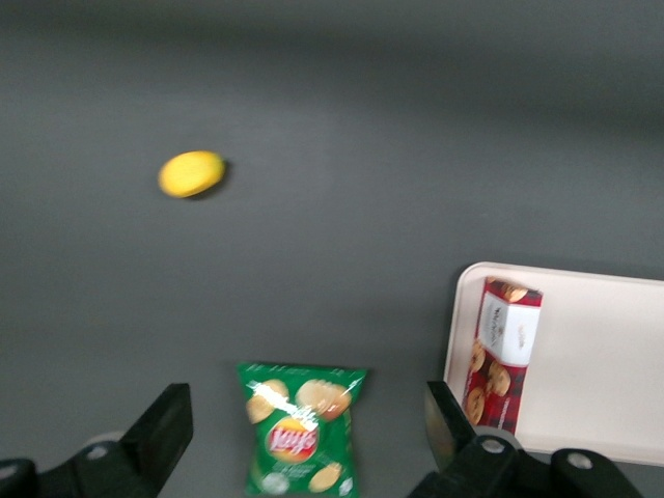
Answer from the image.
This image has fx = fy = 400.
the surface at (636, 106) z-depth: 19.7 inches
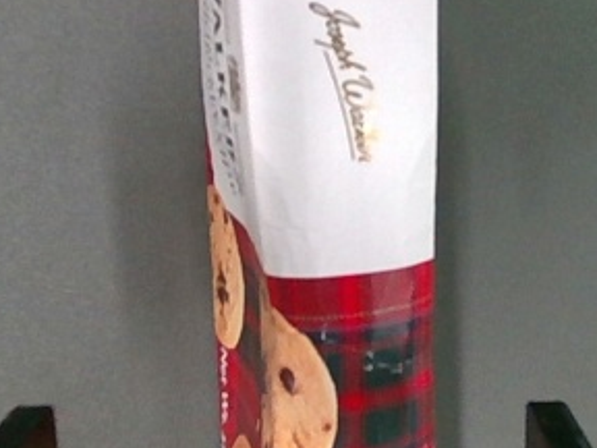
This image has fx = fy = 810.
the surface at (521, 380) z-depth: 10.1 inches
